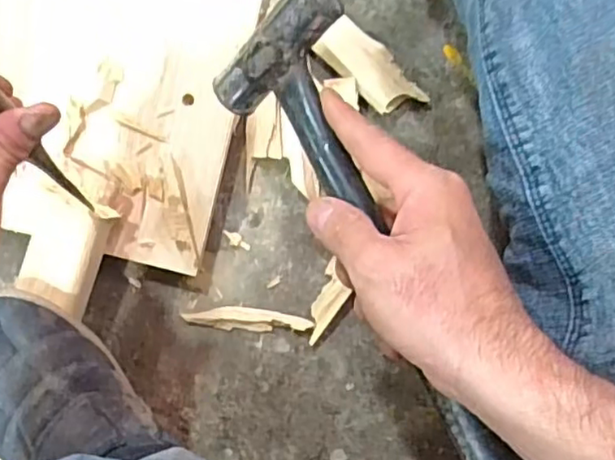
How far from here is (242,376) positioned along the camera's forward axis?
0.53 metres

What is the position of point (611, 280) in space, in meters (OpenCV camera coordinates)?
(0.150, 0.025, 0.331)

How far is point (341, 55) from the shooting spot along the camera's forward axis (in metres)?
0.51

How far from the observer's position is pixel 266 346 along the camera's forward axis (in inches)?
20.64

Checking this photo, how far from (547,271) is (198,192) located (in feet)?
0.88

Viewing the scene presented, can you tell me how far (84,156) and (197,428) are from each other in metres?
0.24

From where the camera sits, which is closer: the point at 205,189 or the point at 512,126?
the point at 512,126

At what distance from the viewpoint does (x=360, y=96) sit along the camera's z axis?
0.52m

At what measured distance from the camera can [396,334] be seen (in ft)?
0.94

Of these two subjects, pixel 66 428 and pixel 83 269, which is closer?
pixel 66 428

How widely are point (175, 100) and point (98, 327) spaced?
0.646ft

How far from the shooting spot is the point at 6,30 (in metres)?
0.52

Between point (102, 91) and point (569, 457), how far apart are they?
41.3 cm

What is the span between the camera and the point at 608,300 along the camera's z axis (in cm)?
33.2

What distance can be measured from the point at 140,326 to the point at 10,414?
12.5cm

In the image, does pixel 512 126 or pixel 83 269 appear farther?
pixel 83 269

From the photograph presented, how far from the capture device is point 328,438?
521 millimetres

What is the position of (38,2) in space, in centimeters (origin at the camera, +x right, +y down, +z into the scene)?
(-21.5, -18.3, 51.7)

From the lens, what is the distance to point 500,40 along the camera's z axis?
0.38 meters

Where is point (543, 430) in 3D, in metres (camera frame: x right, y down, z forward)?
(0.094, 0.081, 0.263)

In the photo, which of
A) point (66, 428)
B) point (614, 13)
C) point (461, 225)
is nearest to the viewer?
point (461, 225)

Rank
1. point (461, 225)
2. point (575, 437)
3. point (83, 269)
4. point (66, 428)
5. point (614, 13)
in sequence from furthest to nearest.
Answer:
point (83, 269)
point (66, 428)
point (614, 13)
point (461, 225)
point (575, 437)

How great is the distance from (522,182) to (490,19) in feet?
0.32
